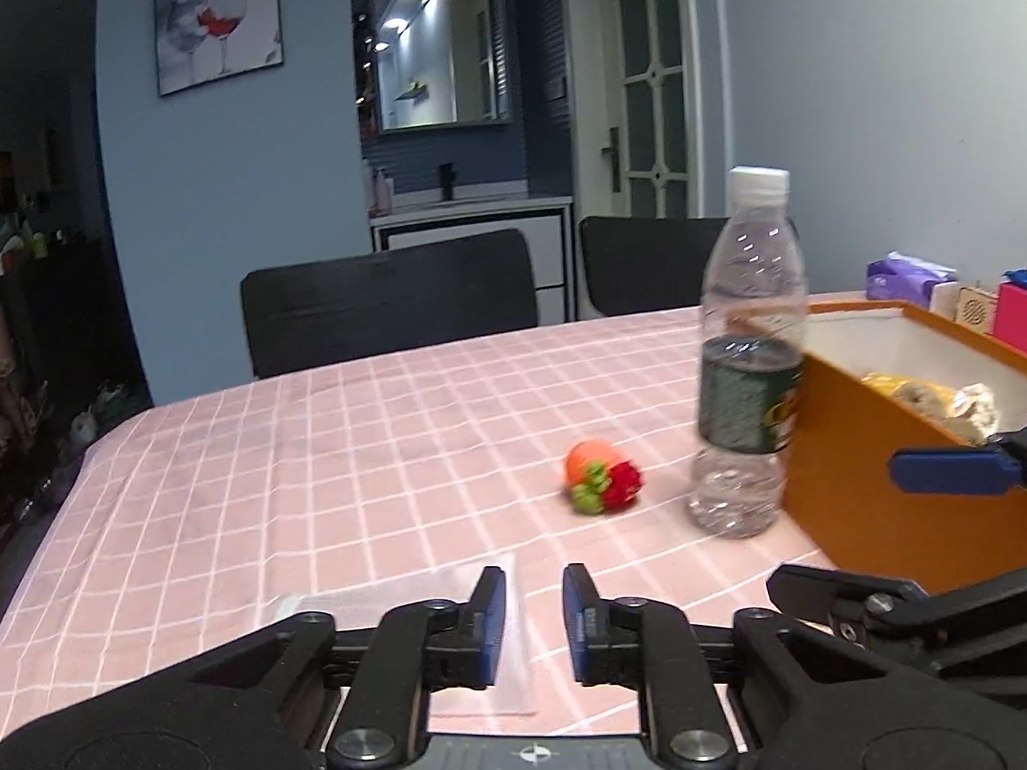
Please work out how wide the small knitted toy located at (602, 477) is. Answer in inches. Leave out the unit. 2
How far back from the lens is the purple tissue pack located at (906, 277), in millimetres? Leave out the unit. 783
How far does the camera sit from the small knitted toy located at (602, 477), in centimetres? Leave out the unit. 38
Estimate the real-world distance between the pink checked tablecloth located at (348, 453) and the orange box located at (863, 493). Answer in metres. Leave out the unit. 0.40
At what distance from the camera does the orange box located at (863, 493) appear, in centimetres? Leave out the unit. 29
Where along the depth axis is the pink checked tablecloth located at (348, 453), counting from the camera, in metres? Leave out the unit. 0.49
